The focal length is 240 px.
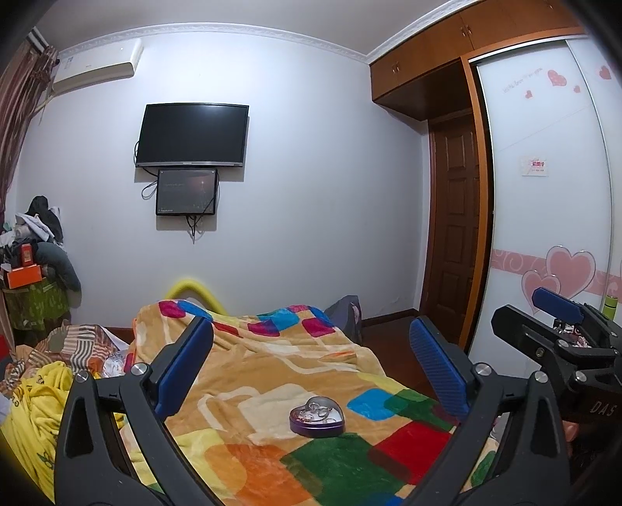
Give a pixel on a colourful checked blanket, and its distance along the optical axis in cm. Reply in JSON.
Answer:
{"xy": [272, 362], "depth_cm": 54.3}

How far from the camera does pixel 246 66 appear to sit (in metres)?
1.34

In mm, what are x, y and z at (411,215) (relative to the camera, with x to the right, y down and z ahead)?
(943, -330, 2102)

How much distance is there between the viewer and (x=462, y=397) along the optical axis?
2.90 inches

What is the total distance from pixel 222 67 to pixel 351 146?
119.0 cm

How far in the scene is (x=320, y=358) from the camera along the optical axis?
2.290ft

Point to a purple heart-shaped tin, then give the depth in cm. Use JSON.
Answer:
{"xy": [317, 417], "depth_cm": 36.7}

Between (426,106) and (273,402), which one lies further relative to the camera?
(426,106)

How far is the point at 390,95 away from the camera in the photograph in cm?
160.7

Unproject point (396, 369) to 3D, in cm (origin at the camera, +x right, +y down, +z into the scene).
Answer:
(58.3, 81.0, 141.6)

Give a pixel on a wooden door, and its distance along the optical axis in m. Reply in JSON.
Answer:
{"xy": [455, 233], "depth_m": 1.812}

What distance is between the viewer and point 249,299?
5.251 ft

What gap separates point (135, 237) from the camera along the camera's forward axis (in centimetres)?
123.7

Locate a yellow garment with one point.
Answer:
[35,405]

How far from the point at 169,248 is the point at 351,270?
4.481 feet

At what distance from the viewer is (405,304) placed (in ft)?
7.36

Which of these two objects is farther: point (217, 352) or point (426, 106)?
point (426, 106)

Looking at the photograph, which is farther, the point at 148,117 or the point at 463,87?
the point at 463,87

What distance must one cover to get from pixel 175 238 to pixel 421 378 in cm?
184.7

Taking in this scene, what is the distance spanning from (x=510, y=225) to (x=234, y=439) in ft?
4.39

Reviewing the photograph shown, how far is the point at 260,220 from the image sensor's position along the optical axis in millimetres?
1561
